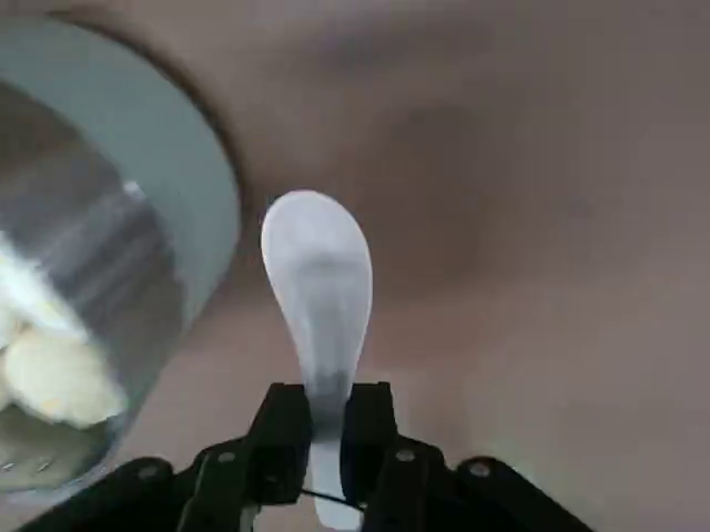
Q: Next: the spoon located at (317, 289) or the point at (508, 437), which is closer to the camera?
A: The spoon located at (317, 289), by the look of it.
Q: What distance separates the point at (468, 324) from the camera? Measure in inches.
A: 16.9in, roughly.
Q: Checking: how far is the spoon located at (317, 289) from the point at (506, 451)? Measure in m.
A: 0.500m
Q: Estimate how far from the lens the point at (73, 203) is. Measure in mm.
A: 180mm.
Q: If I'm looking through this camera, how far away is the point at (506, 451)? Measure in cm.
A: Maybe 54.2cm.
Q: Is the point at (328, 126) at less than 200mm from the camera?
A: No.
